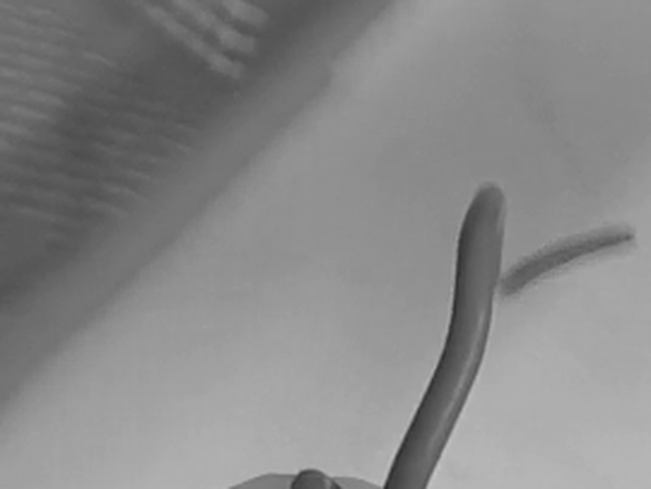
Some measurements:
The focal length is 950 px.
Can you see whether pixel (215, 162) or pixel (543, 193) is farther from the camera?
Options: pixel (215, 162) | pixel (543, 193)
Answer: pixel (543, 193)
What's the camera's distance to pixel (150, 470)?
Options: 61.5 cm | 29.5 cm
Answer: 29.5 cm
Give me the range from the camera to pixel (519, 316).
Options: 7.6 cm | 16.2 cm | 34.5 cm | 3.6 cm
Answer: 34.5 cm
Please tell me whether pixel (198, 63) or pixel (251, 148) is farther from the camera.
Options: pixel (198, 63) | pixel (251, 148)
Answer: pixel (198, 63)
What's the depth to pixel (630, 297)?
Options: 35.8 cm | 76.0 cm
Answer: 35.8 cm
